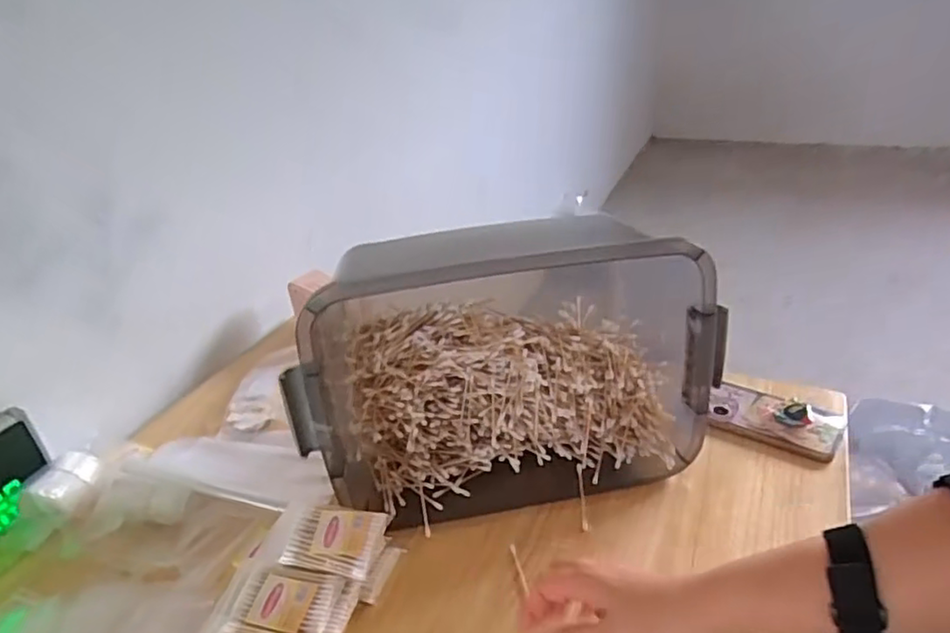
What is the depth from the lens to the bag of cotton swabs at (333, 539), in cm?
51.9
